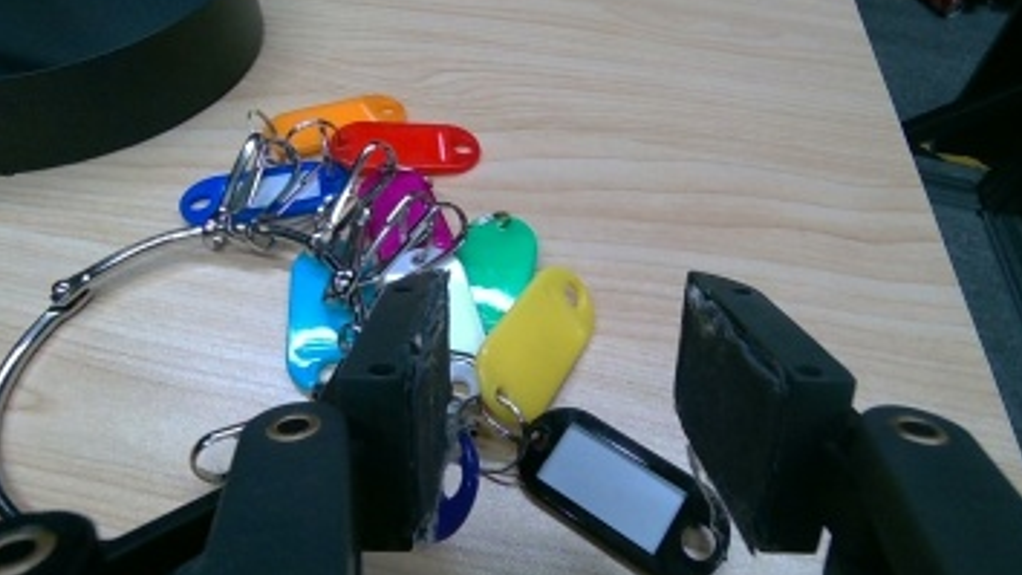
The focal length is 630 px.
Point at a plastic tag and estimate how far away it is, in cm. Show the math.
Pixel: (532, 348)
Edges: (503, 321), (567, 371)
Apparent size = √((567 − 503)² + (371 − 321)²) = 81 px
Physical size ≈ 2.0 cm
Depth = focal length × physical size / apparent size = 630 × 2.0 / 81 = 15.6 cm
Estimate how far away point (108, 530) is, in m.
0.126
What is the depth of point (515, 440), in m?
0.140
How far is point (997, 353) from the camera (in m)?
0.981
